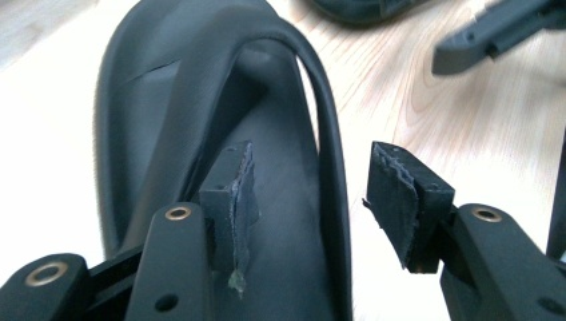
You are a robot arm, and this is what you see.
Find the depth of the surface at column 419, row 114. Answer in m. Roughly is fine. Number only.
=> 0.22
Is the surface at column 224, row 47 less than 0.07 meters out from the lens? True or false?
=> False
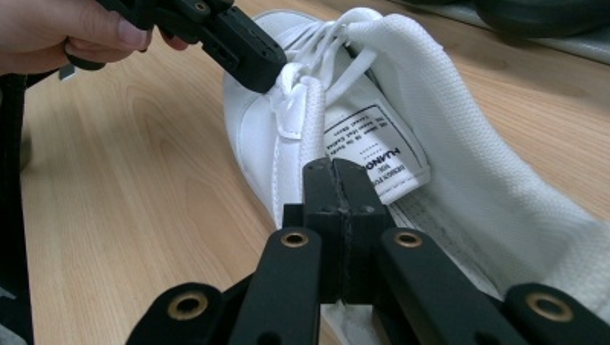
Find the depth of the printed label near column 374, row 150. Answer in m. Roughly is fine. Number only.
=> 0.14
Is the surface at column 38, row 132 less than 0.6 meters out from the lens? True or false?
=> True
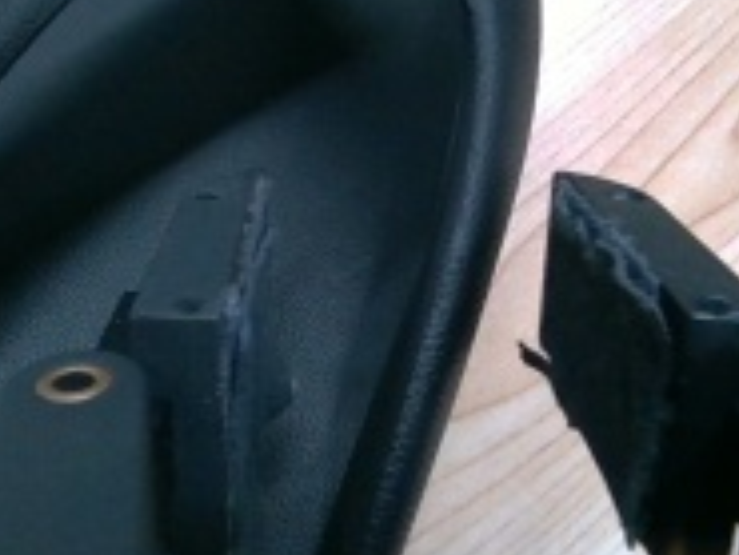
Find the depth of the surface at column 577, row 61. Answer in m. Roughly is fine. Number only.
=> 0.18
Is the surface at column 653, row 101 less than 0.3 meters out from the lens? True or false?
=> True
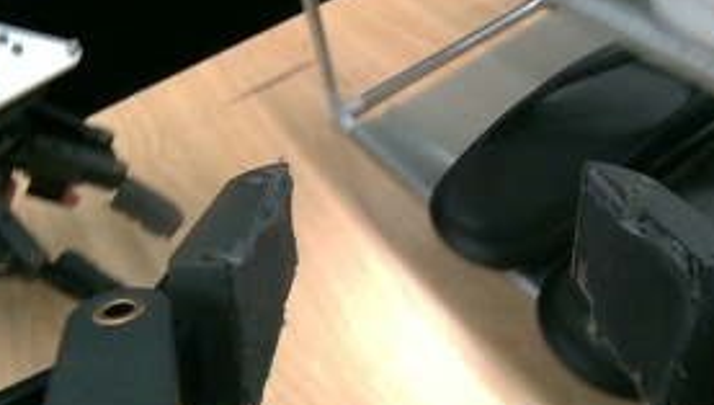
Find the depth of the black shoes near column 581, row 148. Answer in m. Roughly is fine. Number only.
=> 0.34
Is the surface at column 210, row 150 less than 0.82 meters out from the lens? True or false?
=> True
